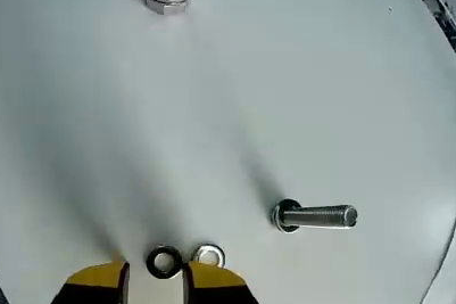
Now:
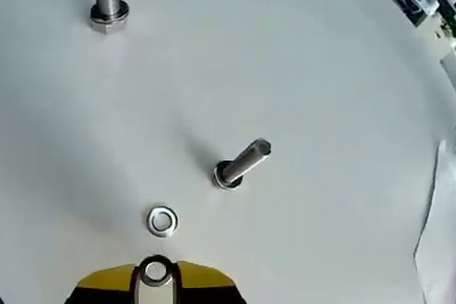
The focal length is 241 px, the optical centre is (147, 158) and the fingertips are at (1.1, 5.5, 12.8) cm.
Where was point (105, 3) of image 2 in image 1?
out of view
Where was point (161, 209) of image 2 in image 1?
[211, 248]
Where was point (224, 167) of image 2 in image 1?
[286, 210]
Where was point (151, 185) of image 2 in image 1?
[205, 215]
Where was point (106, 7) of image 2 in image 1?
out of view
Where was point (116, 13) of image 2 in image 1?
out of view
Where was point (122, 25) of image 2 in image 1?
[182, 8]
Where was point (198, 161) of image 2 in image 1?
[259, 195]
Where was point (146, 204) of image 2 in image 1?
[196, 237]
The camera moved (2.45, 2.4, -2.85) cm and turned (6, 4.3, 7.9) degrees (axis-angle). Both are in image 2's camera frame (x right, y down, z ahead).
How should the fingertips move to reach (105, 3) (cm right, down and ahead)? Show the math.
Same point in image 1: out of view, so can't triangulate
Depth ≈ 17.1 cm
Right of the camera ≈ -3.6 cm
Down from the camera ≈ -13.0 cm
Offset = (right, down, depth) − fingertips = (-3.6, -13.0, 17.1) − (1.1, 5.5, 12.8) = (-4.7, -18.5, 4.3) cm
Would closing now pinch that exact spot? no
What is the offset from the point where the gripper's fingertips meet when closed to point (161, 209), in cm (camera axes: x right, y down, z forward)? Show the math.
Same point in image 1: (211, 248)
Lens distortion: small
Without the rotation = (211, 248) rotated by (-6, -4.3, -7.9) degrees = (208, 267)
Shift in y = 267 − 209 = 58 px
Pixels from centre = 267 − 158 = 109 px
Depth = (focal length × move down − pixels from centre × move ahead) / shift = (241 × 2.4 − 109 × (-2.85)) / 58 = (578.4 − (-310.65)) / 58 = 889.05 / 58 = 15.3 cm
Right of the camera = (x − centre x) × depth / focal length = (161 − 147) × 15.3 / 241 = 0.9 cm
Down from the camera = (y − centre y) × depth / focal length = (209 − 158) × 15.3 / 241 = 3.2 cm
Offset = (right, down, depth) − fingertips = (0.9, 3.2, 15.3) − (1.1, 5.5, 12.8) = (-0.2, -2.3, 2.5) cm
Would closing now pinch that exact spot? no
